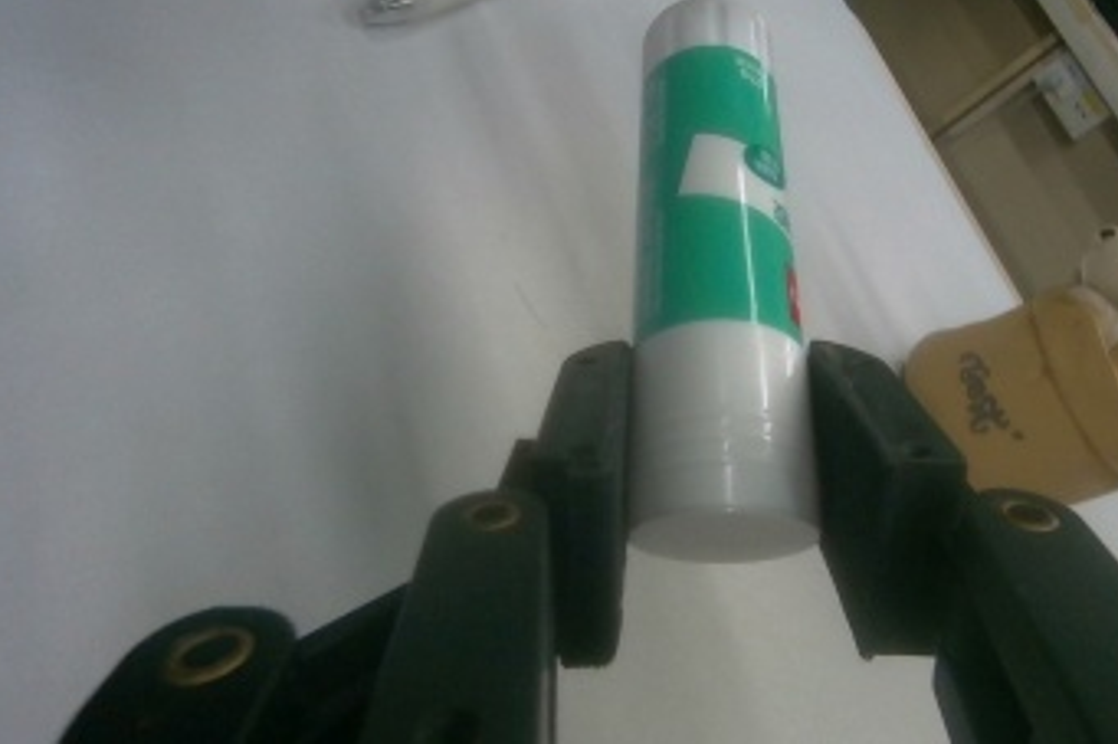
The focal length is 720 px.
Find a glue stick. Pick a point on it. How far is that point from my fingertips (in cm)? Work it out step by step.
Where the fingertips would meet: at (710, 392), depth ≈ 11.2 cm
Glue stick: at (726, 503), depth ≈ 7.2 cm
Forward = object depth − fingertip depth = 7.2 − 11.2 = -4.0 cm
Right of the fingertips ≈ -0.2 cm
Down from the fingertips ≈ 0.9 cm
Straight-line distance = √(forward² + right² + down²) = √((-4.0)² + (-0.2)² + 0.9²) = 4.1 cm
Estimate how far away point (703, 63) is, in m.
0.102
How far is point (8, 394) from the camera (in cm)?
10.8
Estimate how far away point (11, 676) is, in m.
0.094
